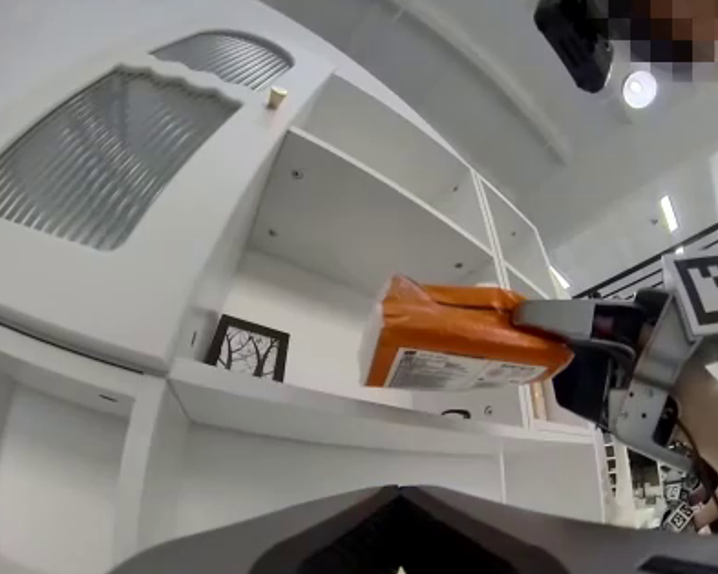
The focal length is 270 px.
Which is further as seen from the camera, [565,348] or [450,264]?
[450,264]

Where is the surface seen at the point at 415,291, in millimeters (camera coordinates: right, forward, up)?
(44, 212, -3)

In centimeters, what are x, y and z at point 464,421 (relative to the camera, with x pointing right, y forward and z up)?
(10.9, 24.5, -13.5)

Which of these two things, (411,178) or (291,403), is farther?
(411,178)

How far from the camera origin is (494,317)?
225 mm

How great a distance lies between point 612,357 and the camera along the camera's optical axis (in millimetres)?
158

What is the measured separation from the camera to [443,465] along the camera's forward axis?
447mm

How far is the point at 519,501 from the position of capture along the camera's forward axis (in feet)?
1.432

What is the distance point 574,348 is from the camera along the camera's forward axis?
0.185 metres

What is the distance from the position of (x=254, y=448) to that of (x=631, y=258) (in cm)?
506.5

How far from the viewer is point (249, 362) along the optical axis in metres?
0.370

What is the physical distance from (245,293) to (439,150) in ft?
1.690

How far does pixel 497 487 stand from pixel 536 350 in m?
0.541

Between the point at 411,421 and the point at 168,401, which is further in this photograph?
the point at 411,421

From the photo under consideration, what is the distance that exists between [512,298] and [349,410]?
17.5 centimetres

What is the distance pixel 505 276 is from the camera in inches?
17.65

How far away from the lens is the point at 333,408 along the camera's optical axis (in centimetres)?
18.8

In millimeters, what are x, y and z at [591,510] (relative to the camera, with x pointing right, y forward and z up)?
(453, 308, -409)

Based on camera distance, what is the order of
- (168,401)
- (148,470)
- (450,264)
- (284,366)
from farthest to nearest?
(450,264), (284,366), (168,401), (148,470)

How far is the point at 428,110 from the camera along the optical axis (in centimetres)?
278.3

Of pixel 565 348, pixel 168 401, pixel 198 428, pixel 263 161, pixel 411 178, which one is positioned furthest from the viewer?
pixel 411 178

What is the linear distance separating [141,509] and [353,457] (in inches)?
13.29

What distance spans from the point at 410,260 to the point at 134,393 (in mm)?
437
